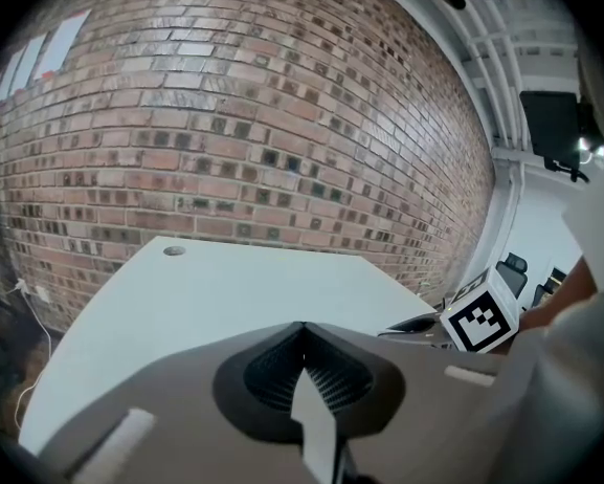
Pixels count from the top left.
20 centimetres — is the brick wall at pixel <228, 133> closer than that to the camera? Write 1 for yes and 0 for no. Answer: 0
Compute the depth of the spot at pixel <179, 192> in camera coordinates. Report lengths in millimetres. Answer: 383 millimetres.
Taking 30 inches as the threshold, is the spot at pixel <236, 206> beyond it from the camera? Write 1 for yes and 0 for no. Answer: 0
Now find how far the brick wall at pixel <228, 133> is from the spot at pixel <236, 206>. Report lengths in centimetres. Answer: 22 centimetres.
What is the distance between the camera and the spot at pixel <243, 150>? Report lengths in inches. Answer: 16 inches.
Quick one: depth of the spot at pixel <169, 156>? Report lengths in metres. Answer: 0.34 metres.
